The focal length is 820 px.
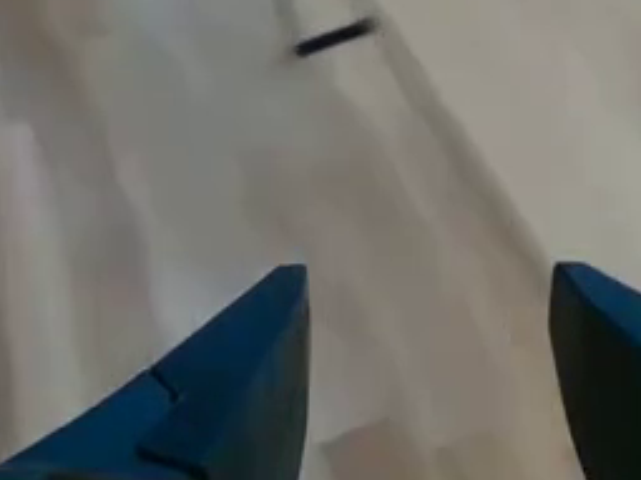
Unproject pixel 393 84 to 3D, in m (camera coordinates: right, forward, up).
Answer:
(0.043, 0.466, 0.091)

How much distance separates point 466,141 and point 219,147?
229 millimetres

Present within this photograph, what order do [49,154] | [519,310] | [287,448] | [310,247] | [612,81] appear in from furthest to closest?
[49,154], [310,247], [519,310], [612,81], [287,448]

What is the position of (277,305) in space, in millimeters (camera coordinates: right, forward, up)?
(-5, 92, -7)

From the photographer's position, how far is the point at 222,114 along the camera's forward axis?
0.467 m

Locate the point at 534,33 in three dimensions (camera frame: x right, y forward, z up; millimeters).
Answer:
(74, 273, 71)

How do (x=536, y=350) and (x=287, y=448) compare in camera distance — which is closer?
(x=287, y=448)

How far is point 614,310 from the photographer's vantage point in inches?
3.47

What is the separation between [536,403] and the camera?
355mm

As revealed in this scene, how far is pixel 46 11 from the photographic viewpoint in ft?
1.752

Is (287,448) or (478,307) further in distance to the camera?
(478,307)

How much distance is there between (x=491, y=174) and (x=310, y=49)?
0.270 metres

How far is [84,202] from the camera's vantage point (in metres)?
0.442

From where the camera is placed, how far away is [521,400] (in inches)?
14.03

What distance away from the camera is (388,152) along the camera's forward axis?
439 millimetres

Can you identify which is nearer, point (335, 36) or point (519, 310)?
point (519, 310)

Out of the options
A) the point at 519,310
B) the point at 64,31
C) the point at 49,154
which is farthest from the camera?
the point at 64,31

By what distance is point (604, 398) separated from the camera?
8.9 centimetres

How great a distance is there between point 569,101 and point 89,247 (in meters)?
0.265

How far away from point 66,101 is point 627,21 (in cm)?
33.3

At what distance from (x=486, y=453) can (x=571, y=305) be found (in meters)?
0.265

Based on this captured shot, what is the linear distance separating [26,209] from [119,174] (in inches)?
2.02

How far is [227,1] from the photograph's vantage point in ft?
1.710
